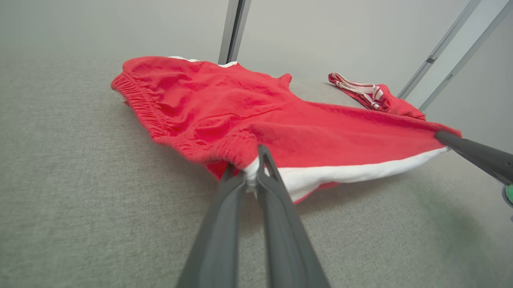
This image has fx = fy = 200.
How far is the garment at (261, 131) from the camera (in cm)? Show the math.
True span ≈ 28.7 cm
Edge pixels: (127, 103), (420, 164)
Span in pixels = √((420 − 127)² + (164 − 103)²) = 299 px
Depth = focal length × true span / span in pixels = 200 × 28.7 / 299 = 19.2 cm
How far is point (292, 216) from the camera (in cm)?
6.6
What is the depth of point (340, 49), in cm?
82.0
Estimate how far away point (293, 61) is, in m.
0.786
